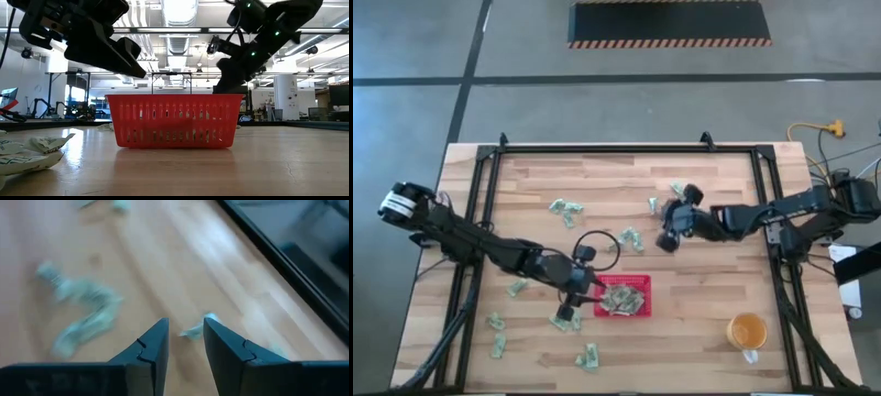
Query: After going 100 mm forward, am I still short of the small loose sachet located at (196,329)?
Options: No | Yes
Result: No
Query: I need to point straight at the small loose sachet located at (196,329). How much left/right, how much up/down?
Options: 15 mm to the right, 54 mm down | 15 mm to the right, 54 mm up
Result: 15 mm to the right, 54 mm down
